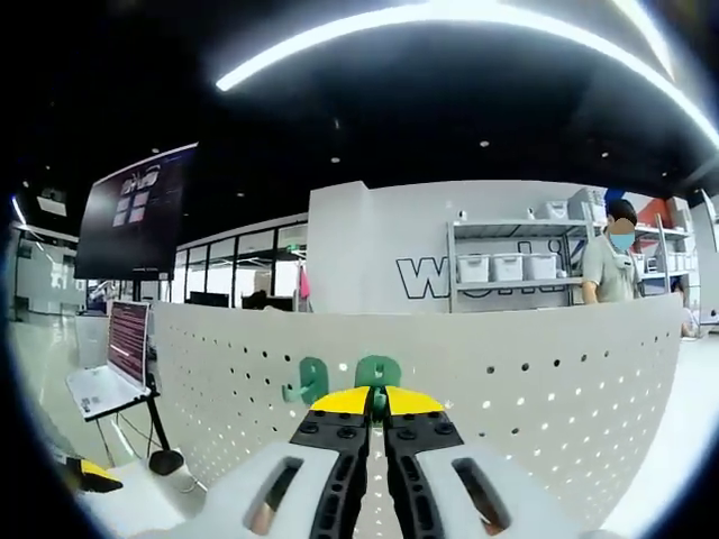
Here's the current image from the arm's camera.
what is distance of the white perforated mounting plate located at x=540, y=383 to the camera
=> Approx. 0.4 feet
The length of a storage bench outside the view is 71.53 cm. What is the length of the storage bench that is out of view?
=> The storage bench is 71.53 cm long.
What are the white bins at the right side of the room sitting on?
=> A metal shelving rack
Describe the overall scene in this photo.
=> A gripper with yellow tips is in front of a pale perforated board with green pieces on it, in a bright room with a black ceiling. Behind the board are a white wall with lettering, a rack of bins and a person wearing a face mask. A large screen and an open laptop are on the left.
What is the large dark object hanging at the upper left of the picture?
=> A display screen
